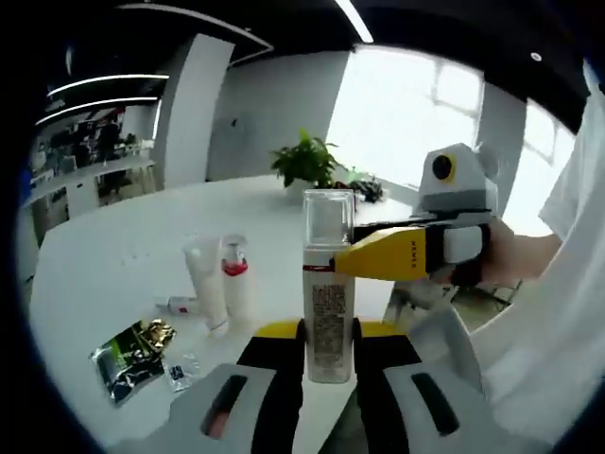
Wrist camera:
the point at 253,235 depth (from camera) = 0.6 m
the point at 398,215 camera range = 1.3 m
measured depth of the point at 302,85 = 2.1 m
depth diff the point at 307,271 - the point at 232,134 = -2.6 m
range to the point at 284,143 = 2.5 m
